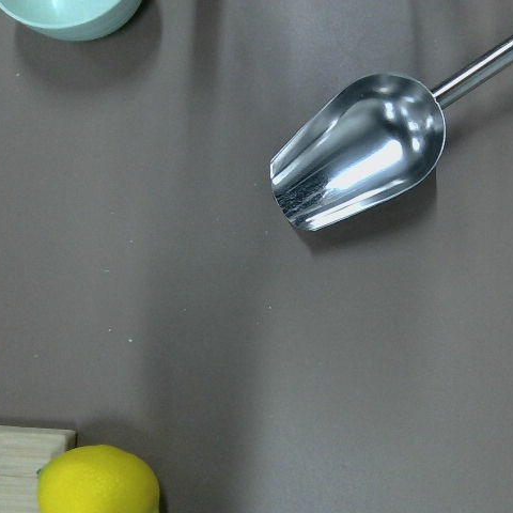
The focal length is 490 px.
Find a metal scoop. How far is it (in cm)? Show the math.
Location: (374, 141)
Edges: (385, 74), (434, 166)
Apparent size = sqrt((434 - 385)^2 + (166 - 74)^2) = 104 px
Real size: about 8.3 cm
Depth = focal length * real size / apparent size = 490 * 8.3 / 104 = 39.1 cm
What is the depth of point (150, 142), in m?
0.430
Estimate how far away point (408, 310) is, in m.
0.402
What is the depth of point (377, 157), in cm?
39.2
